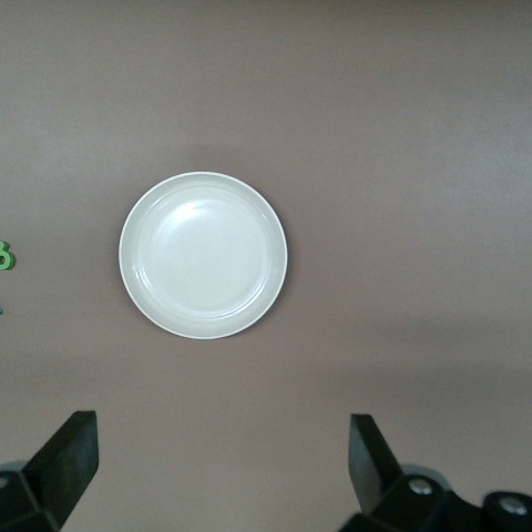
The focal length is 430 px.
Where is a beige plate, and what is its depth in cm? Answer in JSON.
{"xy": [204, 256], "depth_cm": 52.7}
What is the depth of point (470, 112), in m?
0.509
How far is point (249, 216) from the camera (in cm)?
51.8
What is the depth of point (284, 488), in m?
0.562
